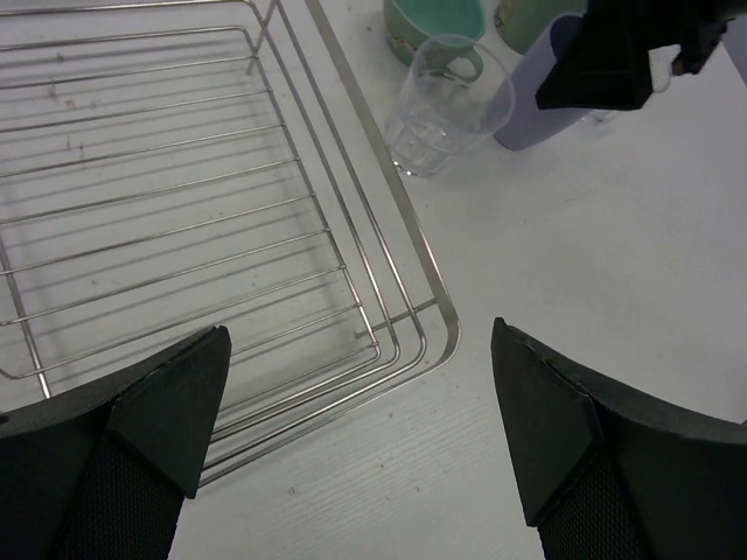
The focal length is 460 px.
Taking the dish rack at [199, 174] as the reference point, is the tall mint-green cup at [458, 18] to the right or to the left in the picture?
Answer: Right
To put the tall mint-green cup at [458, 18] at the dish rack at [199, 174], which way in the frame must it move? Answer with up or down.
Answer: Down
